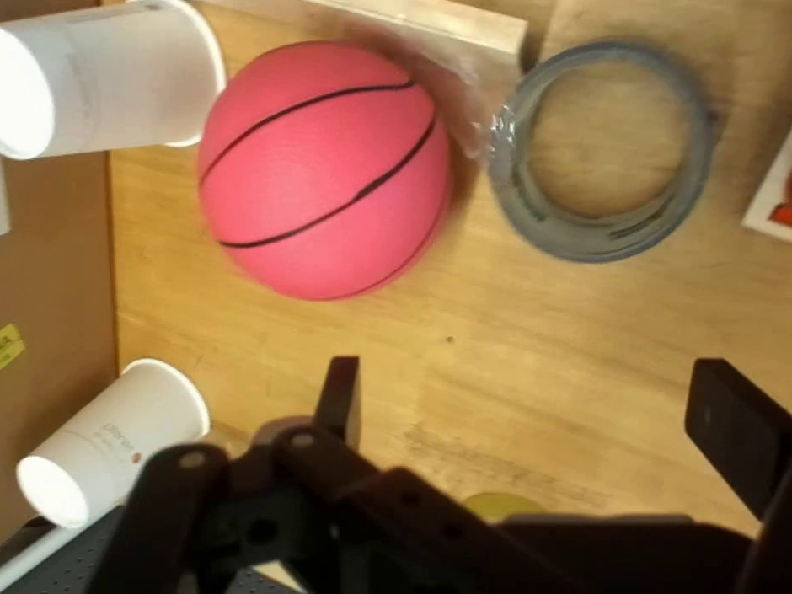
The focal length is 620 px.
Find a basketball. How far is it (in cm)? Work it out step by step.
Position in the image: (323, 168)
Edge pixels: (324, 41), (324, 300)
Size in the image = 300 − 41 = 259 px
Real size ≈ 11.4 cm
Depth = focal length × real size / size in the image = 620 × 11.4 / 259 = 27.3 cm
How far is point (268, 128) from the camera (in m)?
0.249
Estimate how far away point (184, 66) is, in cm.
33.9
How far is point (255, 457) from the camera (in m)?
0.117
